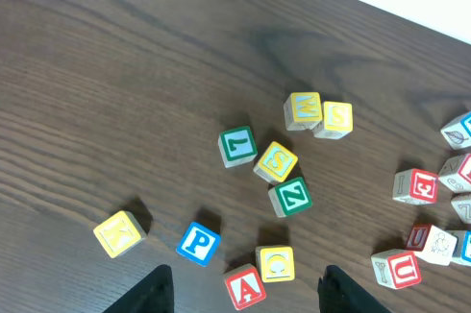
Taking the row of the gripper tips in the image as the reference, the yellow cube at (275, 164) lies above it.
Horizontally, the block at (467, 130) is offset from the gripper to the right.
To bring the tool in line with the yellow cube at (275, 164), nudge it right.
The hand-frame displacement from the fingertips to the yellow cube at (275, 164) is 2.9 centimetres right, 5.2 centimetres down and 20.0 centimetres forward.
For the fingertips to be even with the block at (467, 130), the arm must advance 24.9 centimetres.
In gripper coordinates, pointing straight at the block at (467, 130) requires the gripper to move down.
